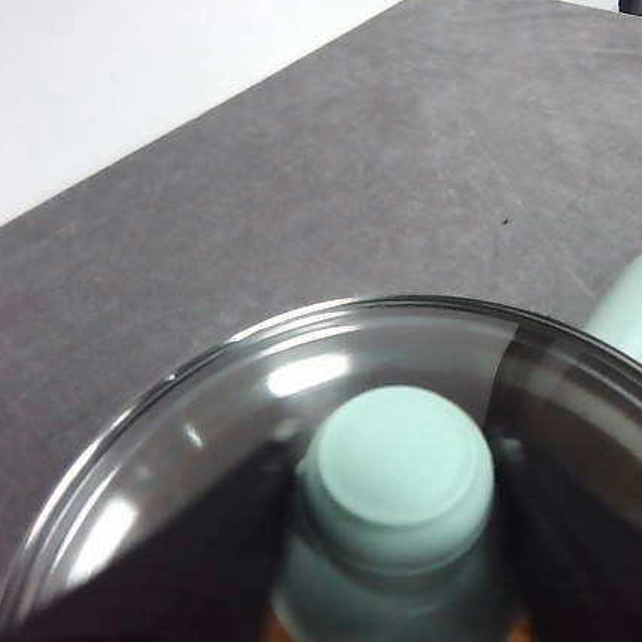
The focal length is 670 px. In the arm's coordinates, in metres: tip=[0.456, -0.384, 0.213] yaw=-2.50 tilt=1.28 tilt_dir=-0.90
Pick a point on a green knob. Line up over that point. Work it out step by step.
Green knob: at (402, 471)
Spot straight below the gripper: (400, 447)
Gap right in the image ≈ 0.001 m
Gap up in the image ≈ -0.015 m
Image right, in the arm's axes = (cos(yaw), sin(yaw)) = (cos(-2.50), sin(-2.50)) = (-0.801, -0.598)
Image up, in the arm's axes = (-sin(yaw), cos(yaw)) = (0.598, -0.801)
Move = gap right * image right + gap up * image up = 0.001 * (-0.801, -0.598) + (-0.015) * (0.598, -0.801) = (-0.010, 0.011) m
Target = tip + move = (0.456, -0.384) + (-0.010, 0.011) = (0.446, -0.373) m
Distance to move = sqrt((-0.010)^2 + 0.011^2) = 0.015 m
Lined up before moving (within 0.02 m)? 0.015 < 0.02, so yes
